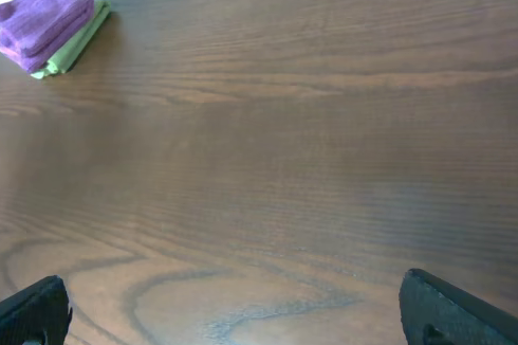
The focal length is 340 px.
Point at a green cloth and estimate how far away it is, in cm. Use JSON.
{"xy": [58, 64], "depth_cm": 53.1}
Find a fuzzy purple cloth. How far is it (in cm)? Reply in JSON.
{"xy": [40, 19], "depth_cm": 52.1}
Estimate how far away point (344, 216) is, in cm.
26.7
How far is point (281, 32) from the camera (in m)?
0.387
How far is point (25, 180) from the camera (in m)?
0.466
